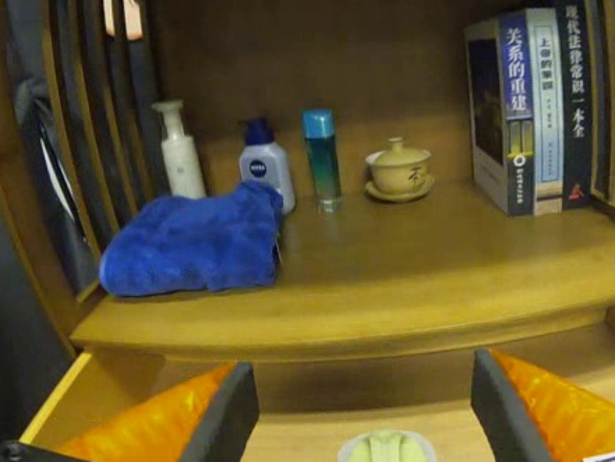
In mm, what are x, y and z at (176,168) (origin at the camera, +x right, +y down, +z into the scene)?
(-168, -88, 561)

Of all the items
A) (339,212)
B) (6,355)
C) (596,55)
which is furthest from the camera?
(6,355)

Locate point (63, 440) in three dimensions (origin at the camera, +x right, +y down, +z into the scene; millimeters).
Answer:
(-200, 197, 292)

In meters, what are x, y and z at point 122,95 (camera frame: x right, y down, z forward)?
(-0.223, -0.175, 0.486)

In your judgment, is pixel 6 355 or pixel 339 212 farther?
pixel 6 355

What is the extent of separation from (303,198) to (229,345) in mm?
348

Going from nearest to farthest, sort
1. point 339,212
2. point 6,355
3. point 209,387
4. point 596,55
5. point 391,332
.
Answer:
point 209,387 → point 391,332 → point 596,55 → point 339,212 → point 6,355

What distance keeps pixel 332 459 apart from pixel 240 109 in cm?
50.0

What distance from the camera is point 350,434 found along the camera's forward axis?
1.191 ft

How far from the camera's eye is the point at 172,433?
105 millimetres

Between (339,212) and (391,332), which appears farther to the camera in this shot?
(339,212)

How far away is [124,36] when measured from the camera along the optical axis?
47.4 cm

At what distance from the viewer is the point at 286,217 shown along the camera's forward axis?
0.586 meters

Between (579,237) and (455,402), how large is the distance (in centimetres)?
21.7

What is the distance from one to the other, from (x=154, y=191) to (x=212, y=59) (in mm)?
219

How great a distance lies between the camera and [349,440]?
35.5 cm

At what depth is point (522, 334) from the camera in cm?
43.0

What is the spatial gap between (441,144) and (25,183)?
516 mm

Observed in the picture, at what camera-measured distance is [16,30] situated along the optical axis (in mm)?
857

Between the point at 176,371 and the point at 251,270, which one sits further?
the point at 176,371

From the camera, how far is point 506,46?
0.390 meters

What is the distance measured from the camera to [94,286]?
411 mm

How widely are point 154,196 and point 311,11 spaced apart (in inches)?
13.45
